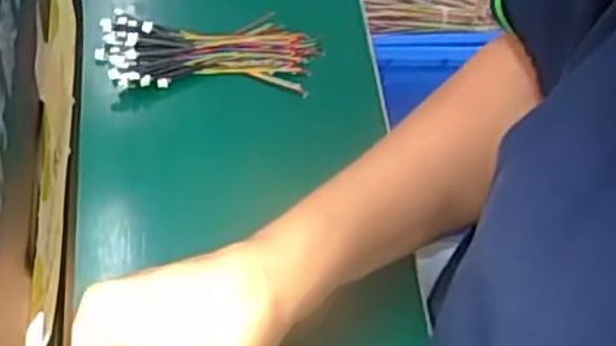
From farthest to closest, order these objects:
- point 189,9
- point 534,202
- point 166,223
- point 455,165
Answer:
point 189,9 → point 166,223 → point 455,165 → point 534,202

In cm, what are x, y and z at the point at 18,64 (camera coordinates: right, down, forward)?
(-9.3, -3.5, 24.6)

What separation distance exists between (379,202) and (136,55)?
7.08 inches

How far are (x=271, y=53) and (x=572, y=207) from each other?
23.9 centimetres

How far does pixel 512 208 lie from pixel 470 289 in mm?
35

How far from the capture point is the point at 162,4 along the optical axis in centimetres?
51.7

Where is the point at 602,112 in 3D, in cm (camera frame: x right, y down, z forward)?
(10.1, -2.2, 30.0)

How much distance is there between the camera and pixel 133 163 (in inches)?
17.23

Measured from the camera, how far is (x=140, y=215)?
42.6cm

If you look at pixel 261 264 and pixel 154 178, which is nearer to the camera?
pixel 261 264

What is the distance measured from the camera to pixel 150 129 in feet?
1.477

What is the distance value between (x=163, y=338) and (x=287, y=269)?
0.057 meters

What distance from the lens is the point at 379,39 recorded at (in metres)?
0.953

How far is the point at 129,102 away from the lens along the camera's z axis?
1.487 ft

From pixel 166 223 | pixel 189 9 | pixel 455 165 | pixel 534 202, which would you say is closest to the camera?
pixel 534 202

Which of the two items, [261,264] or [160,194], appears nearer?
[261,264]

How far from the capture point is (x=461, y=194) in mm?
388

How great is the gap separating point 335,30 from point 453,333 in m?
0.233

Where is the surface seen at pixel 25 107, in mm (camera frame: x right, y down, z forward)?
(-93, -21, 253)

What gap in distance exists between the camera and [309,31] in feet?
1.649

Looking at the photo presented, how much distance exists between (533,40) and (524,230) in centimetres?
13.3

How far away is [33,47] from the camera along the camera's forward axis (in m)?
0.244
